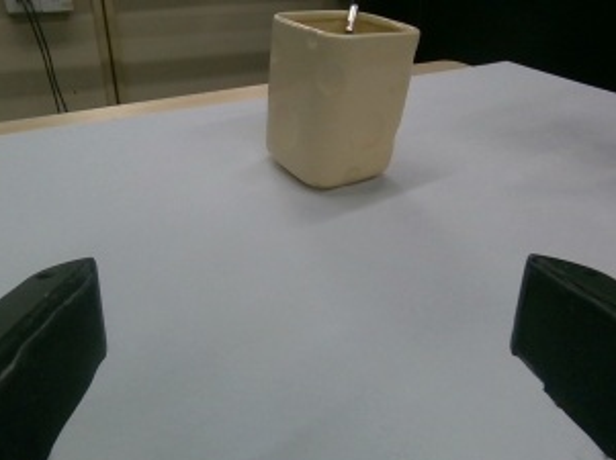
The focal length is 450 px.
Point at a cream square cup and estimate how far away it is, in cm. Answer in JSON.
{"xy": [340, 74], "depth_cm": 27.5}
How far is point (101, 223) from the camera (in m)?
0.29
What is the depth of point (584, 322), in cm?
7.6
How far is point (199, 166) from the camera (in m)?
0.35
